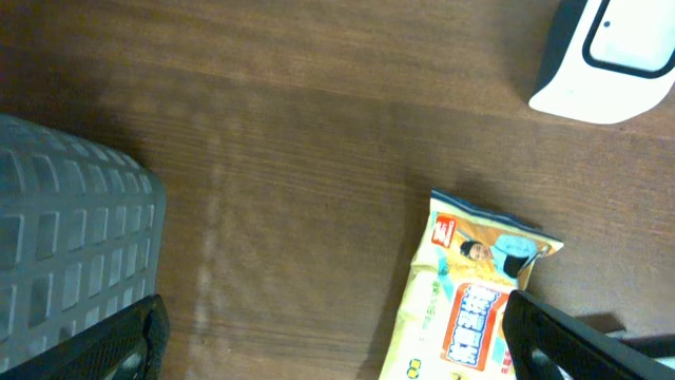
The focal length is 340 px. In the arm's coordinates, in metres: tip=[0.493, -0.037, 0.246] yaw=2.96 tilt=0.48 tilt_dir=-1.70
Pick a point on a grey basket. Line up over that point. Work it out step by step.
Grey basket: at (82, 201)
Where the gripper would land: (345, 229)
Gap right in the image ≈ -0.159 m
Gap up in the image ≈ 0.029 m
Image right, in the arm's axes = (cos(yaw), sin(yaw)) = (cos(2.96), sin(2.96)) = (-0.984, 0.181)
Image up, in the arm's axes = (-sin(yaw), cos(yaw)) = (-0.181, -0.984)
Move = gap right · image right + gap up · image up = -0.159 · (-0.984, 0.181) + 0.029 · (-0.181, -0.984) = (0.151, -0.057) m
Goal = tip + move = (0.493, -0.037) + (0.151, -0.057) = (0.644, -0.094) m
Length of the move = √(0.151² + (-0.057)²) = 0.161 m
Lined up to begin with (within 0.02 m)? 0.161 ≥ 0.02, so no
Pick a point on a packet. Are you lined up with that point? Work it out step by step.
Packet: at (479, 251)
Where the gripper would land: (345, 229)
Gap right in the image ≈ 0.122 m
Gap up in the image ≈ -0.015 m
Image right, in the arm's axes = (cos(yaw), sin(yaw)) = (cos(2.96), sin(2.96)) = (-0.984, 0.181)
Image up, in the arm's axes = (-sin(yaw), cos(yaw)) = (-0.181, -0.984)
Move = gap right · image right + gap up · image up = 0.122 · (-0.984, 0.181) + (-0.015) · (-0.181, -0.984) = (-0.117, 0.037) m
Goal = tip + move = (0.493, -0.037) + (-0.117, 0.037) = (0.376, 0.000) m
Length of the move = √((-0.117)² + 0.037²) = 0.123 m
Lined up (within 0.02 m)? 0.123 ≥ 0.02, so no
